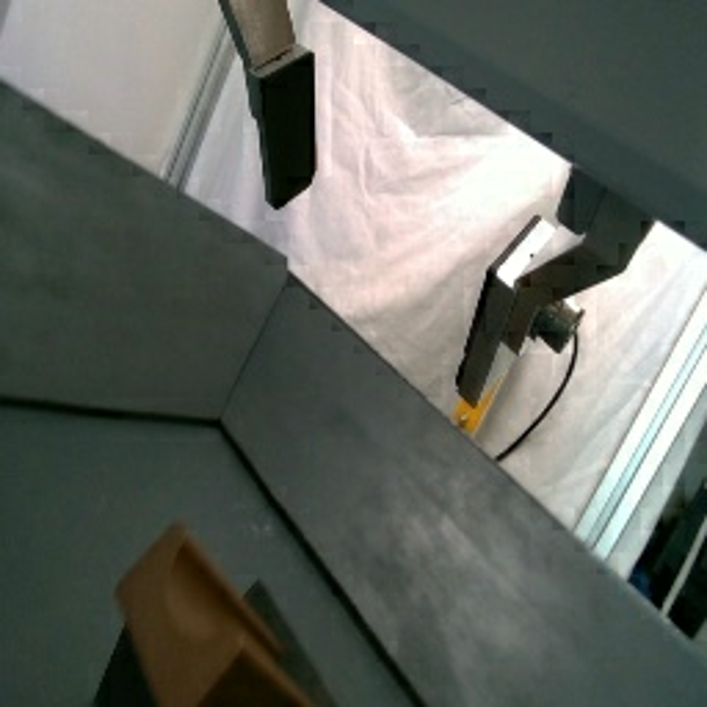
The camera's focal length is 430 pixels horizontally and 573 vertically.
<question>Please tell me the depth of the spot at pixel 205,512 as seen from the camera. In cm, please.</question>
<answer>Around 39.2 cm.</answer>
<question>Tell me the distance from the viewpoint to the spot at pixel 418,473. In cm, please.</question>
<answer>The spot at pixel 418,473 sits about 47.6 cm away.</answer>
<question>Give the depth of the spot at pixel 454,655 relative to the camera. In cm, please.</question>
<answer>Close to 37.7 cm.</answer>
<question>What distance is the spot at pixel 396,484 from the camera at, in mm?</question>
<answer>It's about 469 mm away.</answer>
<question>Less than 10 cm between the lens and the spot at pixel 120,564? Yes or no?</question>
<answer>no</answer>
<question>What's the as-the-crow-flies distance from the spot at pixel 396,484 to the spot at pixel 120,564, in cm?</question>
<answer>Estimated: 27.3 cm.</answer>
